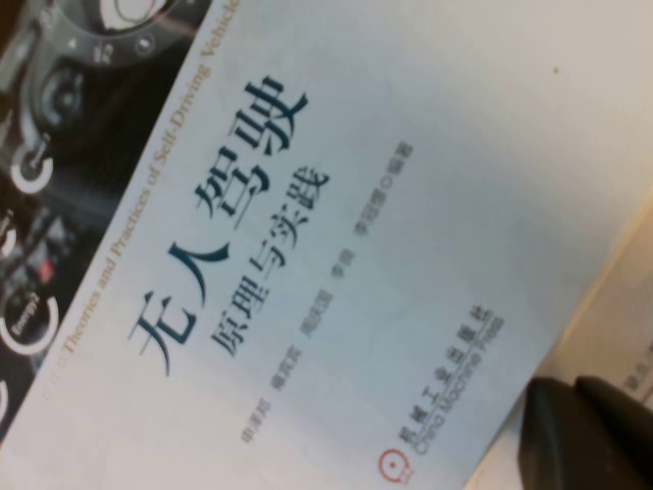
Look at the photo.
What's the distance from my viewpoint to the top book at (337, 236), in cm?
That's 12.9 centimeters.
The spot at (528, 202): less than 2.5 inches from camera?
No
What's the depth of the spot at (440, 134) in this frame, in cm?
It's roughly 12.2 centimeters from the lens.
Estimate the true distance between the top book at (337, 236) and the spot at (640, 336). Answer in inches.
I get 2.5 inches.
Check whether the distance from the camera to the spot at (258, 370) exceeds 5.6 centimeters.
Yes
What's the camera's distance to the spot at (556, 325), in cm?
It's roughly 11.5 centimeters from the lens.
